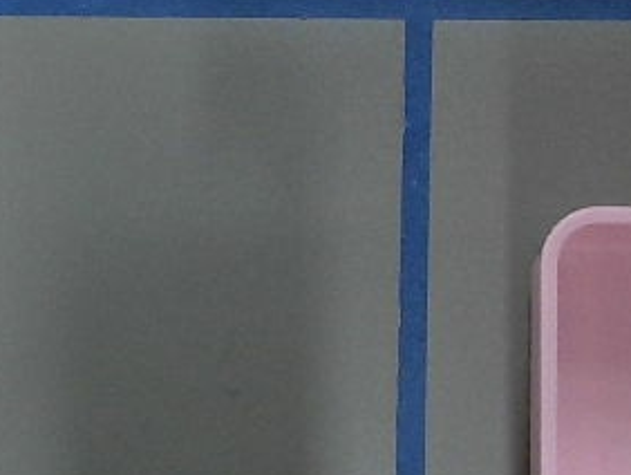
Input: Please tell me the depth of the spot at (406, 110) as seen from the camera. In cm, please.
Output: 36.7
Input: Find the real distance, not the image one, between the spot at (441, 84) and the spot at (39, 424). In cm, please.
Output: 18.8
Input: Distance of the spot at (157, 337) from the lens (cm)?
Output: 37.6
